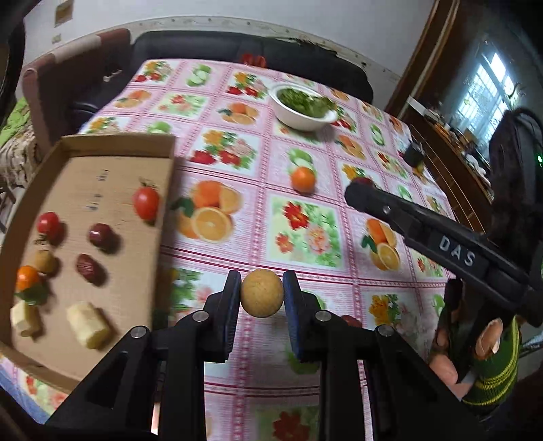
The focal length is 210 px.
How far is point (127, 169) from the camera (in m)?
0.232
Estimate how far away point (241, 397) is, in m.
0.130
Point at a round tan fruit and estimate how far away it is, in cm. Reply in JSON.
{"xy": [261, 293], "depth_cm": 10.6}
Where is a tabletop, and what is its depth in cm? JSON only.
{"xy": [305, 220], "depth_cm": 26.1}
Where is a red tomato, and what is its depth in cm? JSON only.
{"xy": [145, 202], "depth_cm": 18.6}
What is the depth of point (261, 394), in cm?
13.5
